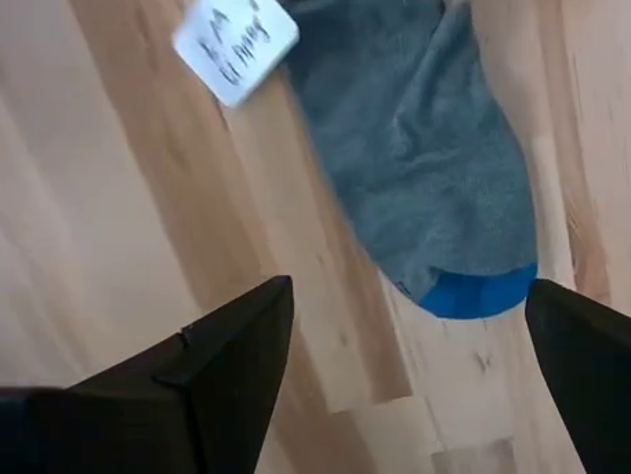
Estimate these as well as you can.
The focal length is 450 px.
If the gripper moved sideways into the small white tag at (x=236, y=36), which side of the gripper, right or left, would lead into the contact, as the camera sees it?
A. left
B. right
A.
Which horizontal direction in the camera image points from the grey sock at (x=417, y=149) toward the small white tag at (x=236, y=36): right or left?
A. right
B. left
B.
